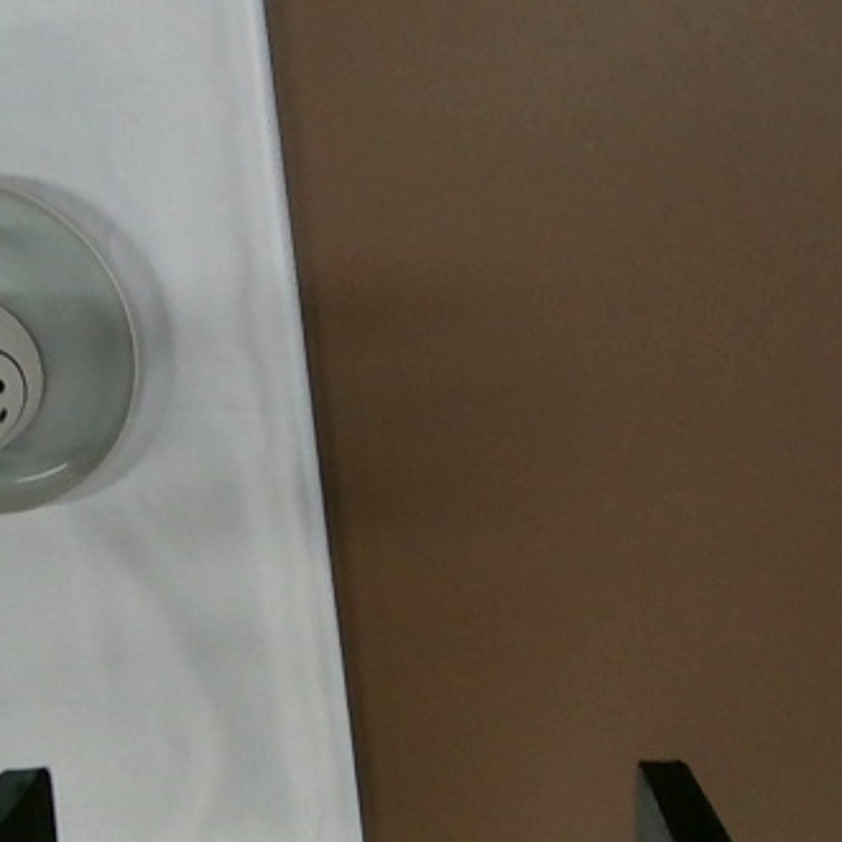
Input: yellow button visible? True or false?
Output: false
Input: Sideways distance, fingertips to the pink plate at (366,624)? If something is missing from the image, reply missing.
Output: missing
